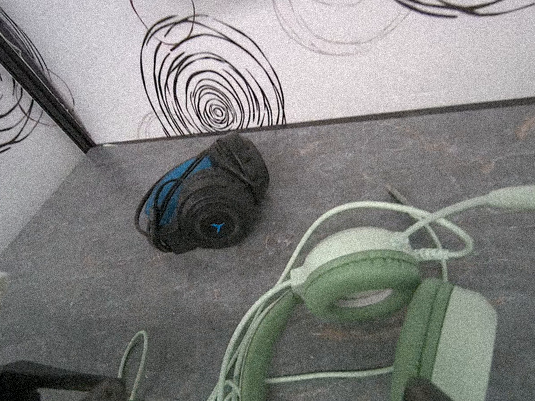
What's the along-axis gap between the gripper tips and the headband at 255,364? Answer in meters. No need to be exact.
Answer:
~0.13 m
